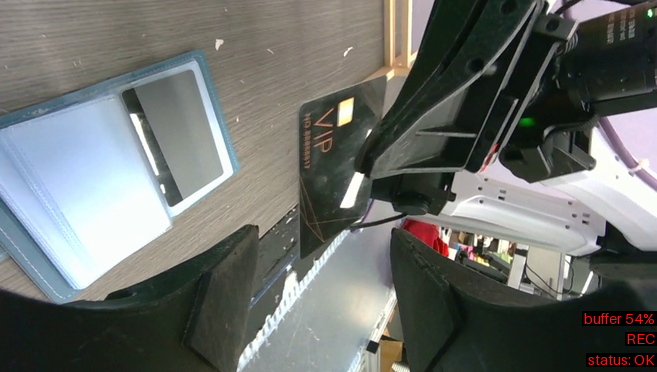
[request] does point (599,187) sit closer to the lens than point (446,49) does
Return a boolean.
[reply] false
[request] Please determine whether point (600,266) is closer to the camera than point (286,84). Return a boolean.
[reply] false
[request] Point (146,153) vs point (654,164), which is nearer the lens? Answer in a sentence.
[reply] Of point (654,164) and point (146,153), the one nearer the lens is point (146,153).
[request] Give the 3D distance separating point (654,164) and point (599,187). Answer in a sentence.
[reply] In the real scene, point (654,164) and point (599,187) are separated by 0.354 m, point to point.
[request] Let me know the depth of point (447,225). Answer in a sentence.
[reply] Point (447,225) is at a depth of 0.508 m.
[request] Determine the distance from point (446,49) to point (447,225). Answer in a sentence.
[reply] Taking depth into account, point (446,49) and point (447,225) are 0.369 m apart.
